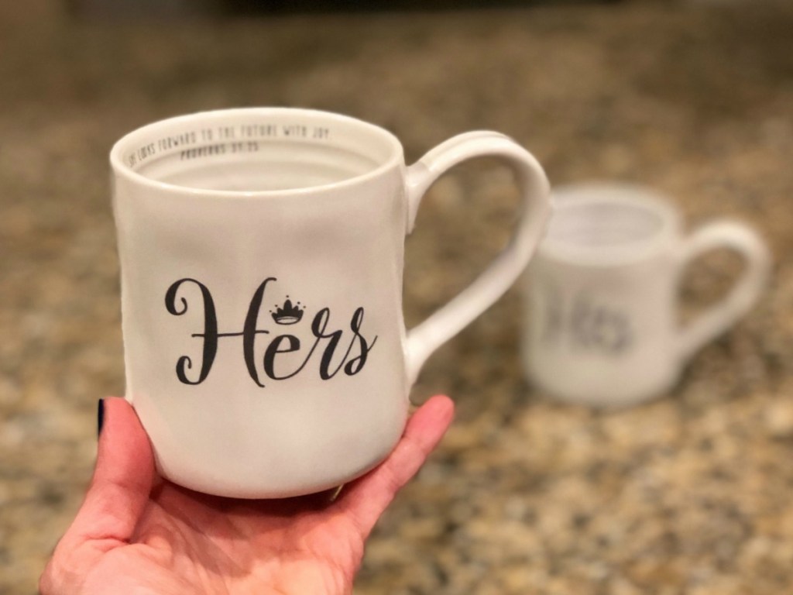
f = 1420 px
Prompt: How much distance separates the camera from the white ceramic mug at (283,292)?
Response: 43 cm

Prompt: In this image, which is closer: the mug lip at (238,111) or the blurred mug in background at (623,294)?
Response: the mug lip

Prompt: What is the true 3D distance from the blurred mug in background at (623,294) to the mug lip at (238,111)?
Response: 24 cm

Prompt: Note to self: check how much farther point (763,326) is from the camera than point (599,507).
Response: 14 cm

